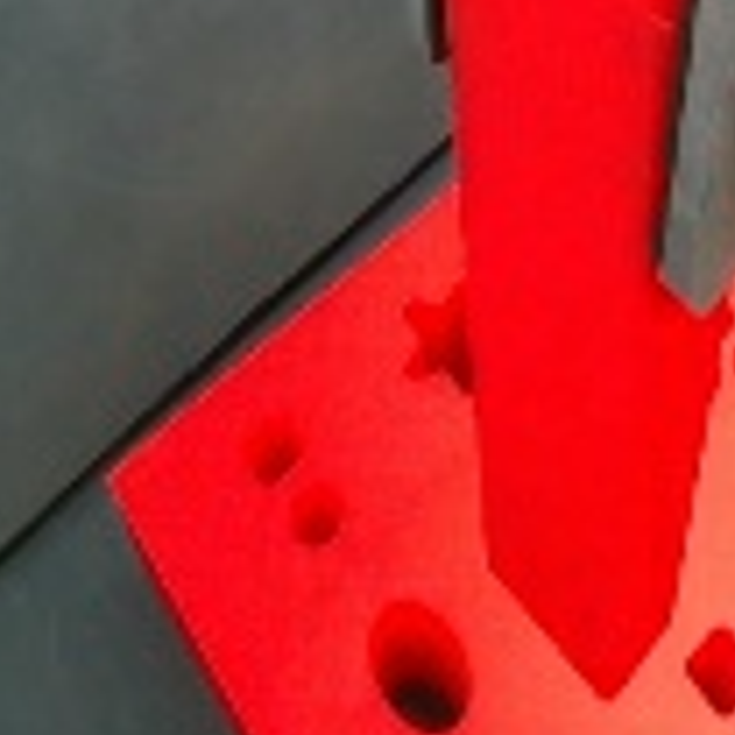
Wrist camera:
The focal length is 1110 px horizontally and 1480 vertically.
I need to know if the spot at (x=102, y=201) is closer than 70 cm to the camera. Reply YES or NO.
YES.
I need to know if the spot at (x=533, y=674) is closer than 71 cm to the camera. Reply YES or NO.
YES.
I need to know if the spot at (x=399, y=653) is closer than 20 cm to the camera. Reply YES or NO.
NO.
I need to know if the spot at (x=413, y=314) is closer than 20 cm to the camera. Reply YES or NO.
NO.
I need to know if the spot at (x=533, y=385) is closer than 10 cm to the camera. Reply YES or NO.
NO.
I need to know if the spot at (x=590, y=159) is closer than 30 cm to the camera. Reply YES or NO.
YES.
